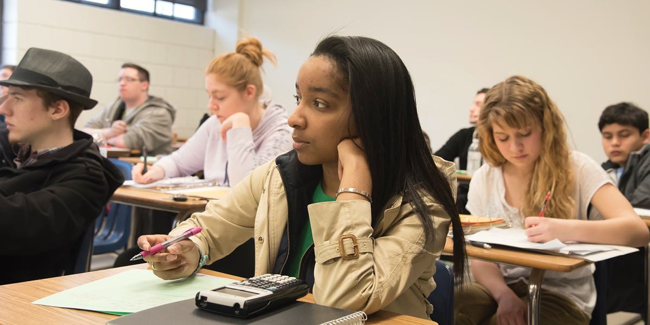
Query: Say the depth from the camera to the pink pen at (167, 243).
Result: ~114.0 centimetres
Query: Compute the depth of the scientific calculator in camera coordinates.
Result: ~97.6 centimetres
